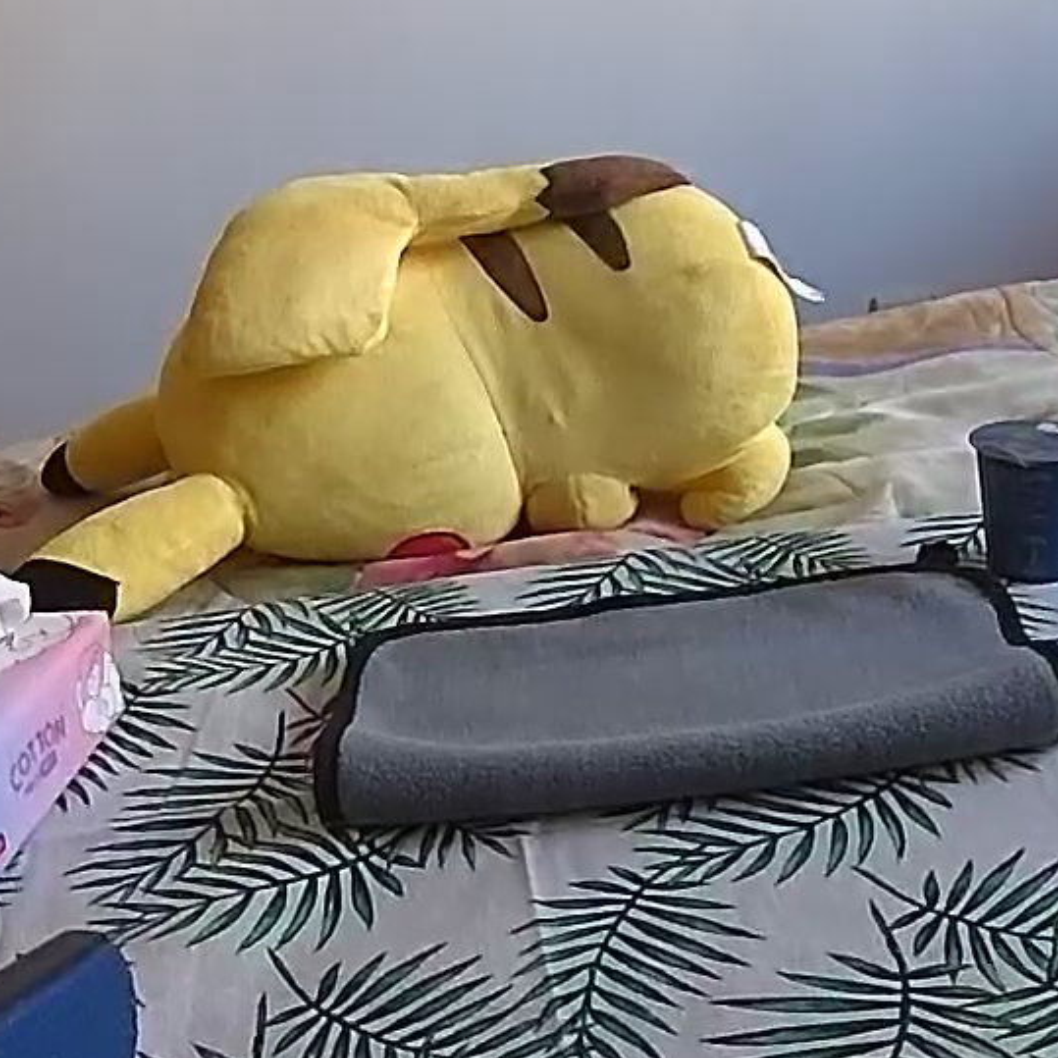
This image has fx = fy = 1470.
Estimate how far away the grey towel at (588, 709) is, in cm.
56.6
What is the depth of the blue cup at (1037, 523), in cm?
72.6
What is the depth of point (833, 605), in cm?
66.6
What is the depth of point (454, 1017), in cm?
43.0
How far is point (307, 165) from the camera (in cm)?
175.8
